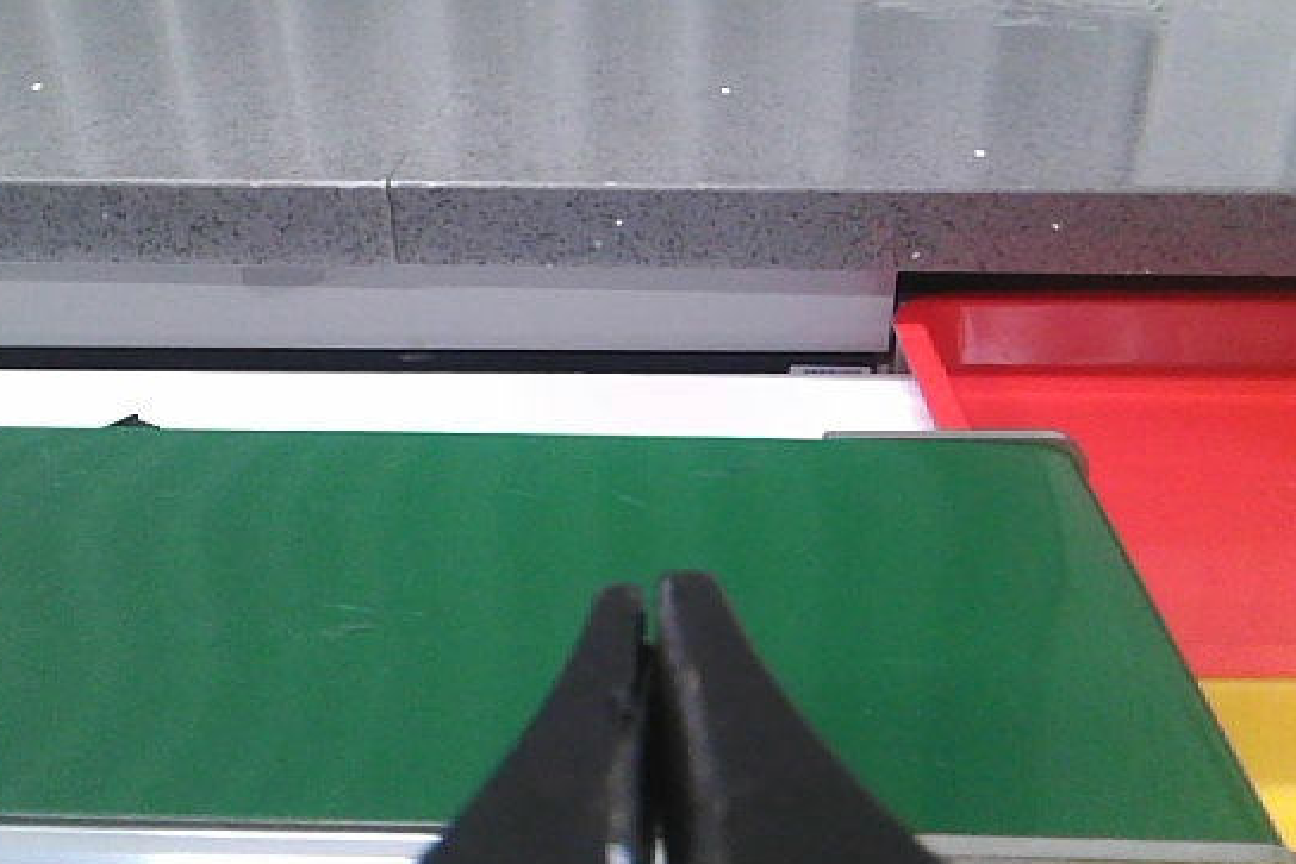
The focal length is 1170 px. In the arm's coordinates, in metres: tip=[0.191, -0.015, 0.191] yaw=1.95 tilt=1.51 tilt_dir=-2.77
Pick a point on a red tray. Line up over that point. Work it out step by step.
Red tray: at (1175, 474)
Where the gripper would land: below the picture
Offset right in the picture ~ 0.206 m
Offset up in the picture ~ 0.312 m
Picture right, in the arm's axes = (cos(yaw), sin(yaw)) = (cos(1.95), sin(1.95)) = (-0.370, 0.929)
Picture up, in the arm's axes = (-sin(yaw), cos(yaw)) = (-0.929, -0.370)
Move = offset right * picture right + offset up * picture up = 0.206 * (-0.370, 0.929) + 0.312 * (-0.929, -0.370) = (-0.366, 0.076) m
New position = tip + move = (0.191, -0.015) + (-0.366, 0.076) = (-0.175, 0.061) m
Length of the move = sqrt((-0.366)**2 + 0.076**2) = 0.374 m
Lined up to begin with (within 0.02 m)? 0.374 >= 0.02, so no
